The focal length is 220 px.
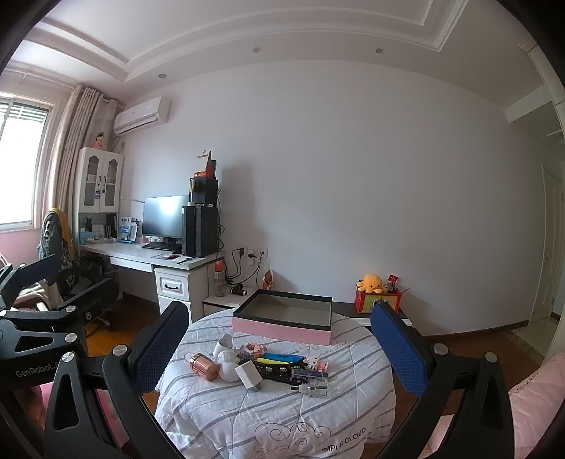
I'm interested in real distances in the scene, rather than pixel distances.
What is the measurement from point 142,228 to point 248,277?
43.28 inches

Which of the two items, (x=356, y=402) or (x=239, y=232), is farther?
(x=239, y=232)

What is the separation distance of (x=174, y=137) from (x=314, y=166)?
1406 millimetres

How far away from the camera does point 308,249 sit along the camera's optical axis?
164.5 cm

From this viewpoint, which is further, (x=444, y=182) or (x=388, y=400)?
(x=444, y=182)

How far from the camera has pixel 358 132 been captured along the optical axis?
1506 millimetres

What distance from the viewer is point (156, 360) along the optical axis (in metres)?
0.073

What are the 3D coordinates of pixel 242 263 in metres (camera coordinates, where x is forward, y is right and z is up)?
(1.739, -0.285, -0.177)

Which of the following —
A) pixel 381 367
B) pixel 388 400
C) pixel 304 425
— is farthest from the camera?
pixel 381 367

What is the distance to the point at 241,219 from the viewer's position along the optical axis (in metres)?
1.726

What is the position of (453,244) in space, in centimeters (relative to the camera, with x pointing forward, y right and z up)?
(140.0, 148.7, -2.5)

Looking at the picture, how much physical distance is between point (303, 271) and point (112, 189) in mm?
2233

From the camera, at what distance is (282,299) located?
78.2cm

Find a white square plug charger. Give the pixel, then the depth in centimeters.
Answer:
[249,378], 35.3 centimeters

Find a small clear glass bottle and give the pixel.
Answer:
[314,387]

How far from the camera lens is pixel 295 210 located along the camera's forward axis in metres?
1.642

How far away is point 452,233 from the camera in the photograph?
1.397 metres

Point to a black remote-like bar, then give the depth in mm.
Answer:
(283,375), 391 mm

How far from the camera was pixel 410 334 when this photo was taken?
0.254ft

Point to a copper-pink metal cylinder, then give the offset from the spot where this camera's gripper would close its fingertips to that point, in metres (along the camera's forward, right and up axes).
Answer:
[205,367], offset (0.230, -0.143, -0.210)

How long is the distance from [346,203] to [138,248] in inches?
71.60
